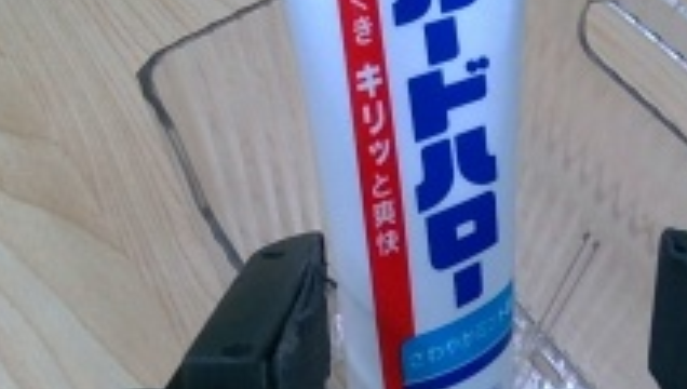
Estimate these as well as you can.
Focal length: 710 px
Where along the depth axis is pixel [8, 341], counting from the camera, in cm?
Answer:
approximately 21.4 centimetres
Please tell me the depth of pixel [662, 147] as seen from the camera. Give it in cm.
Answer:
approximately 14.8 centimetres
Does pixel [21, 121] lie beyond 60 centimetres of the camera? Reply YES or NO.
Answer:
NO
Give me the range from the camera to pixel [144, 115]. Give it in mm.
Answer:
approximately 268 millimetres
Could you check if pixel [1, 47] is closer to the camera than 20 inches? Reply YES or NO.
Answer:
YES
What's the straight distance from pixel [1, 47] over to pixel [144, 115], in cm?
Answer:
approximately 6.7 centimetres
